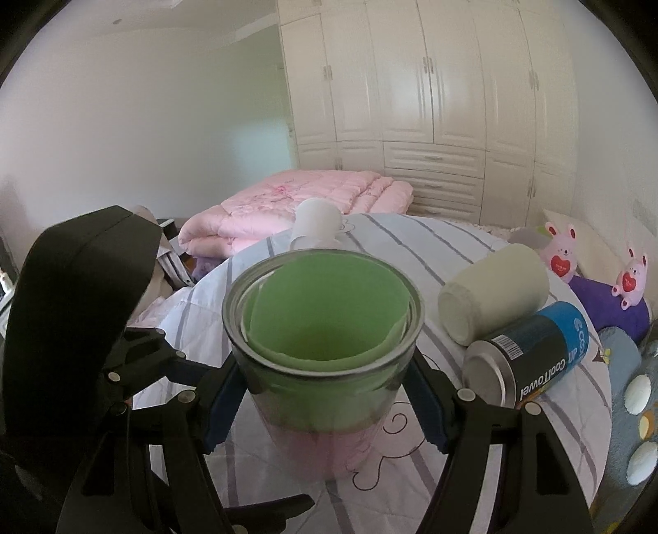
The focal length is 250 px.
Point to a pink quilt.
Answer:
[292,203]

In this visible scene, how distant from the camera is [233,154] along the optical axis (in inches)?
97.32

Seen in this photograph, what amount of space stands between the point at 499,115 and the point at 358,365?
1966 millimetres

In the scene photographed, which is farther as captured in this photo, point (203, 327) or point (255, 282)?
point (203, 327)

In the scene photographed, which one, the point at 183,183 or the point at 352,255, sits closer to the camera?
the point at 352,255

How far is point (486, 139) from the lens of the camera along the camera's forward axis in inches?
50.61

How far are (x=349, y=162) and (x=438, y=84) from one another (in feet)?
3.214

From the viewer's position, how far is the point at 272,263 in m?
0.102

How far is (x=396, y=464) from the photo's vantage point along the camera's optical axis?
129 millimetres

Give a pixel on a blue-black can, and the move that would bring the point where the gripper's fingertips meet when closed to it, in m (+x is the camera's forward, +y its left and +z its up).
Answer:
(531, 353), offset (-0.012, -0.131, -0.010)

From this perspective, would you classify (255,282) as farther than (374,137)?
No

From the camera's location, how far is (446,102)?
50.40 inches

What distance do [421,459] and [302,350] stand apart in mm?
112

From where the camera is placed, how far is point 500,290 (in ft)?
0.568

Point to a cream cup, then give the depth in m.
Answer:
[494,292], 0.174 m

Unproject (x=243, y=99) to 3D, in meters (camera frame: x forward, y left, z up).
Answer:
(2.308, 0.948, 2.151)

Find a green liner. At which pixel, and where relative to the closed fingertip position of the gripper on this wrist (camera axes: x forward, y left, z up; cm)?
[325, 329], offset (-0.5, 0.0, 1.3)

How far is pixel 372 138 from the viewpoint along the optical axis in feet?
5.595

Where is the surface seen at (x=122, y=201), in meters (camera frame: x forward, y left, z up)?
(1.615, 1.767, 0.699)

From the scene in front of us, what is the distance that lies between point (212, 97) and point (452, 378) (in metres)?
3.042

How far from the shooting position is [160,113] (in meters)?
1.607
